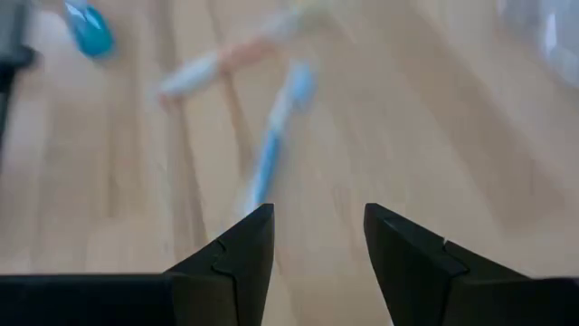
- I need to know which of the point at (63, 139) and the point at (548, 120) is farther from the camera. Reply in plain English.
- The point at (63, 139), it's more distant.
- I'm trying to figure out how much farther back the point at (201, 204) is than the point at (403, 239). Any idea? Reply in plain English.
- 5.7 inches, approximately.
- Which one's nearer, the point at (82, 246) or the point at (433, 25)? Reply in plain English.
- Should be the point at (82, 246).
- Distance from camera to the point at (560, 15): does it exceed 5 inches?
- yep
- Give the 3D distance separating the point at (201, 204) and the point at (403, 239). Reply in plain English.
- My estimate is 6.9 inches.
